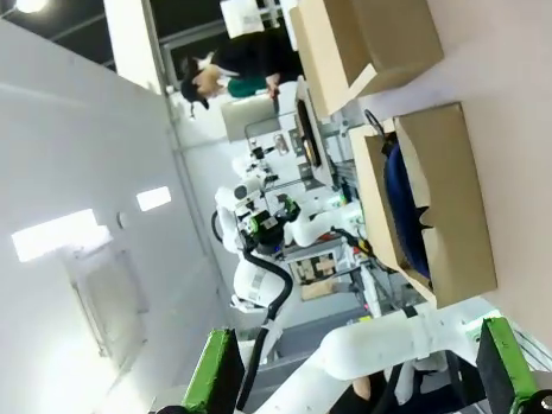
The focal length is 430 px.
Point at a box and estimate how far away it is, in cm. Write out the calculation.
Location: (433, 138)
Edge pixels: (403, 117), (444, 306)
Span in the image = sqrt((444 - 403)^2 + (306 - 117)^2) = 193 px
Actual span: about 23.2 cm
Distance from the camera = focal length * actual span / span in the image = 430 * 23.2 / 193 = 51.7 cm
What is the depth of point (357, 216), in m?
2.37
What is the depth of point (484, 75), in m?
0.40
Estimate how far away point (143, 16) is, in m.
5.24
